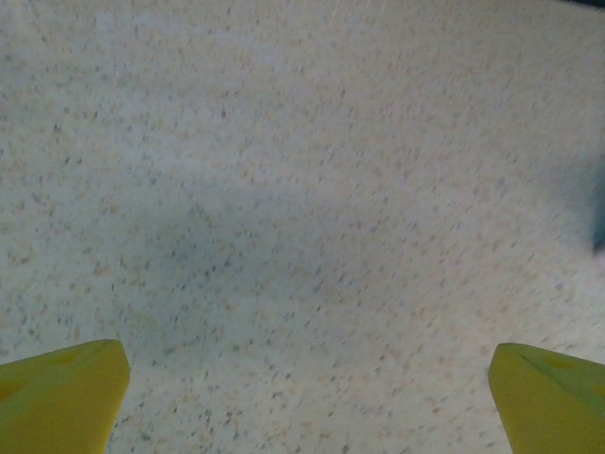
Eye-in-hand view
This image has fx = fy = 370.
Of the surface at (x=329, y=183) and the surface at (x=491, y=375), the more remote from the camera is the surface at (x=329, y=183).
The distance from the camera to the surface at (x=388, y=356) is 8.0in.
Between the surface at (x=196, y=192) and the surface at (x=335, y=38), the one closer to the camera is the surface at (x=196, y=192).
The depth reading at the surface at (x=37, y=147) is 8.7in.
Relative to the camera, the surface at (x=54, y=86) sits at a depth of 9.6in.
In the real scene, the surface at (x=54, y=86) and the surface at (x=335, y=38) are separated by 8.6in, point to point.
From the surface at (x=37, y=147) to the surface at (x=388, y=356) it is 9.5in.
